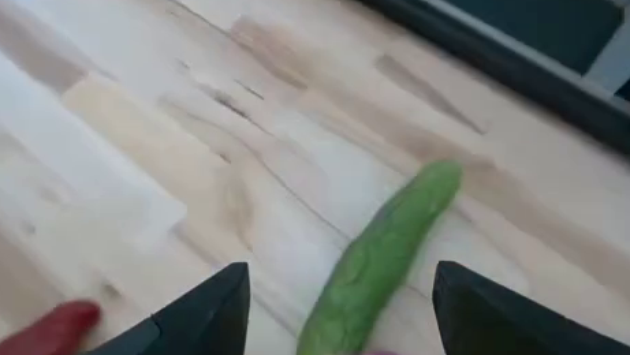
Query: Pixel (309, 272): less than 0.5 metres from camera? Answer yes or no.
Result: Yes.
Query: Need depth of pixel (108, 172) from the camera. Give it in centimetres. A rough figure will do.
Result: 32 centimetres or so.
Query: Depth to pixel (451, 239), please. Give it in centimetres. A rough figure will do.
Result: Its depth is about 30 centimetres.
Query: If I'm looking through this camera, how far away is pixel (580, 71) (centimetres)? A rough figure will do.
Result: The camera is 136 centimetres from pixel (580, 71).
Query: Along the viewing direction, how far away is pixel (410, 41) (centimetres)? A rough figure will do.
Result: About 38 centimetres from the camera.
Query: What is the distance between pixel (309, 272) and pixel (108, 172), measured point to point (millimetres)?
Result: About 163 millimetres apart.
